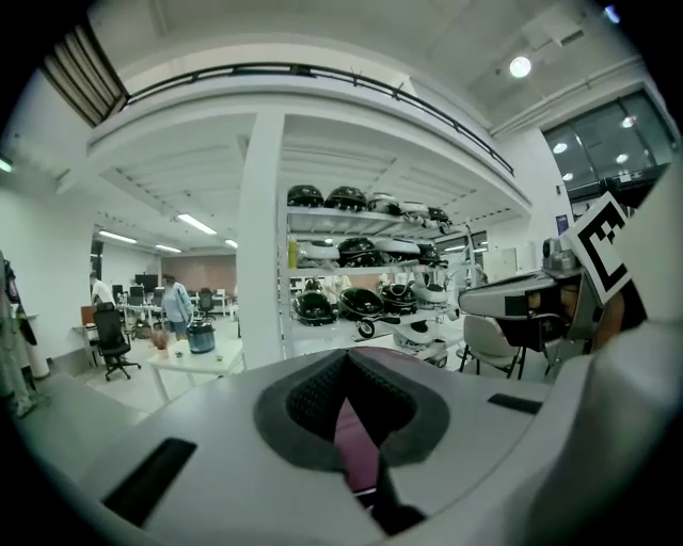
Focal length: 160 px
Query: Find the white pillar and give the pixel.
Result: (x=261, y=245)
